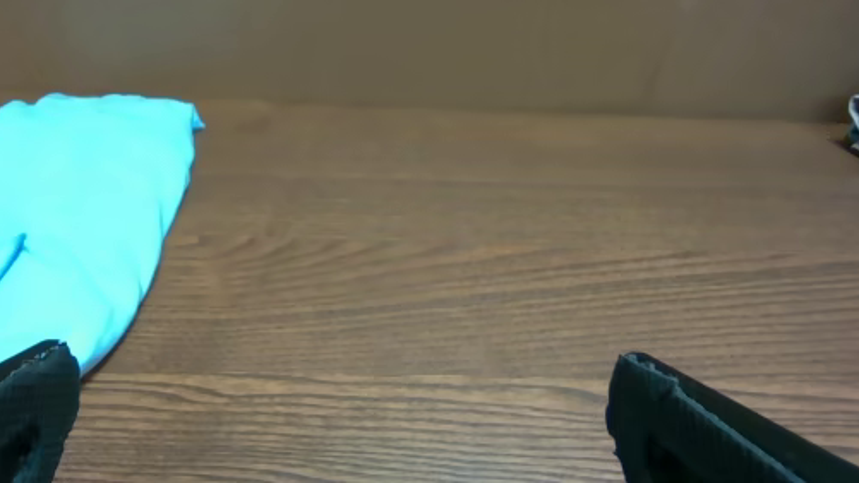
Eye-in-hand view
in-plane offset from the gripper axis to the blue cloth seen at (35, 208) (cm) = left by 22.1 / down by 12.0
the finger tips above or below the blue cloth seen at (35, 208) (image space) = below
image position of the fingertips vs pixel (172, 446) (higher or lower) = higher
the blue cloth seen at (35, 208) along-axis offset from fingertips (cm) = 27.0
